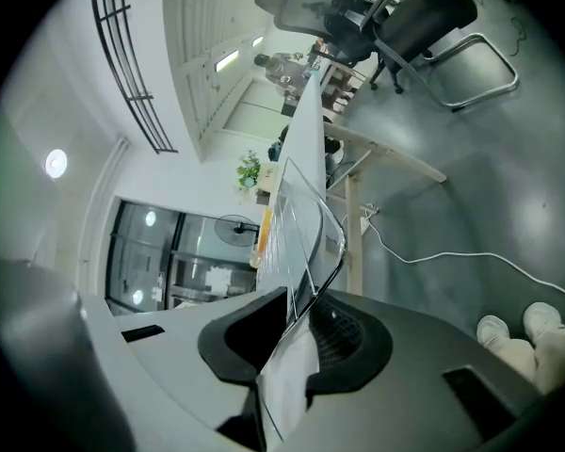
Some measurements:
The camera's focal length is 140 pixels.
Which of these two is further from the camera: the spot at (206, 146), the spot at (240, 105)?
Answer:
the spot at (240, 105)
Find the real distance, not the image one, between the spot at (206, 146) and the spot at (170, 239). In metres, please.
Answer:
approximately 2.35 m
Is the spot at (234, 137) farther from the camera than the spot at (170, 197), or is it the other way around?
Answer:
the spot at (234, 137)
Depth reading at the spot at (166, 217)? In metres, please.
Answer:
approximately 2.84 m
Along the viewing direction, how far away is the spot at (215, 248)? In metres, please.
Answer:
approximately 2.99 m
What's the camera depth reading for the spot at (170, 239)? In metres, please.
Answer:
approximately 2.75 m
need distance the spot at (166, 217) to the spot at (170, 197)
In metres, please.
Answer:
approximately 0.50 m
